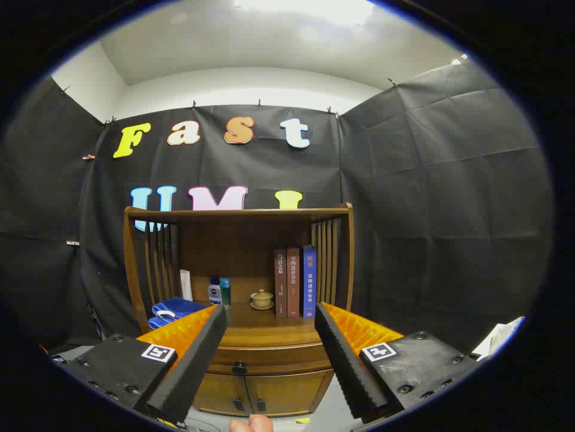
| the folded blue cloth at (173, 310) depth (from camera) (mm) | 422 |
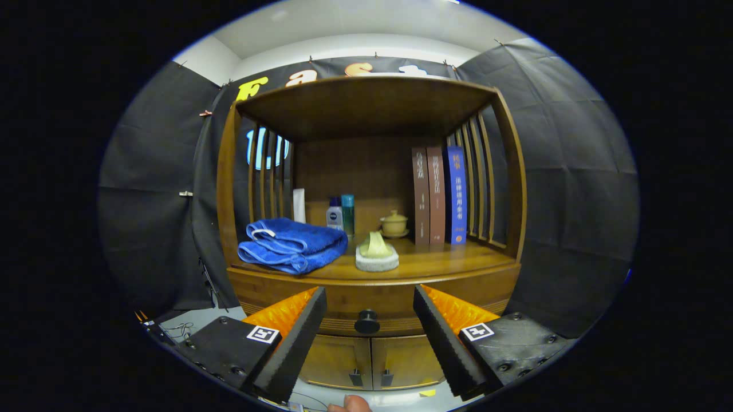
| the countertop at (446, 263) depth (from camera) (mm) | 297 |
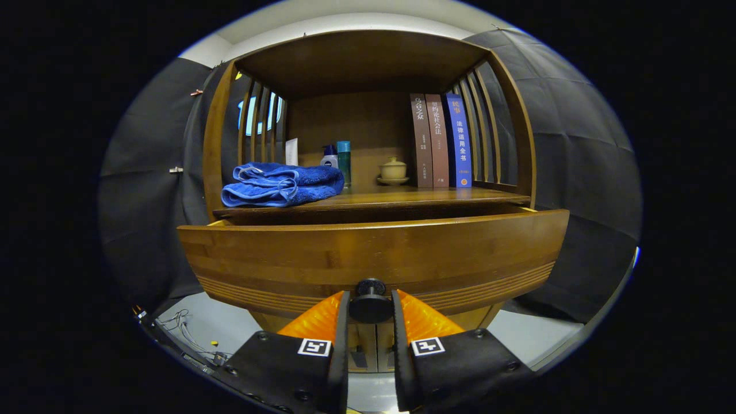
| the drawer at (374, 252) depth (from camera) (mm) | 150 |
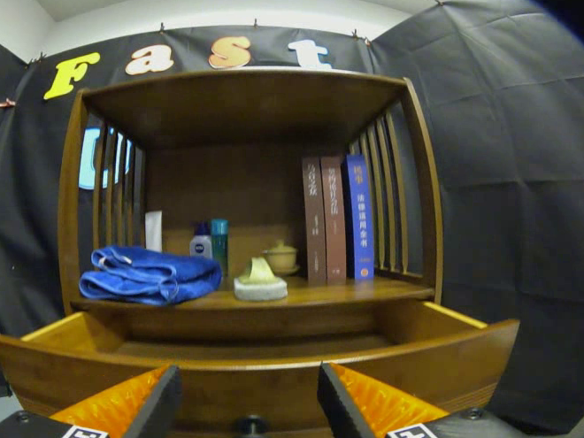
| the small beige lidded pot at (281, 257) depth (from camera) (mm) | 594 |
